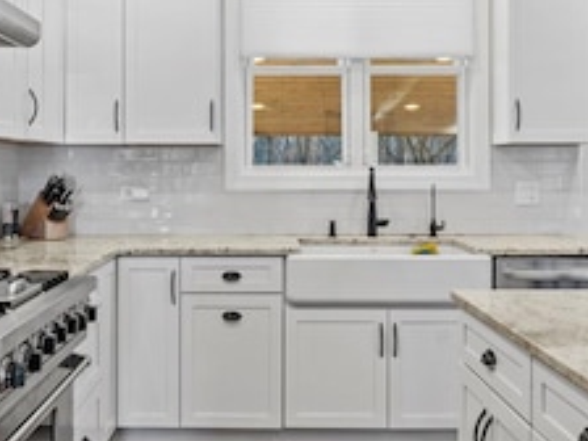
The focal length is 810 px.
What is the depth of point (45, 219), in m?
3.961
